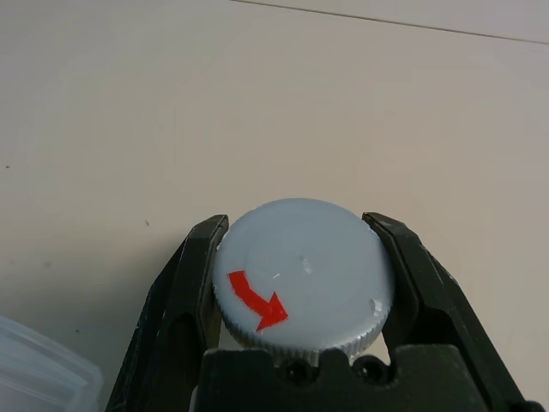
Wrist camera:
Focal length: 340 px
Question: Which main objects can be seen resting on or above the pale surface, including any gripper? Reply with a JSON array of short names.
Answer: ["round grey cap", "black gripper", "translucent plastic item"]

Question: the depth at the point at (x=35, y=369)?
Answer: 0.119 m

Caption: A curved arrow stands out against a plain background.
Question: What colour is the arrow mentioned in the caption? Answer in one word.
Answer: Red

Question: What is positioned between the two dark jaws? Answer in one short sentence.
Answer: A round grey cap is between the two dark jaws.

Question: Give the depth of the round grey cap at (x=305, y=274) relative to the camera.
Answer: 0.091 m

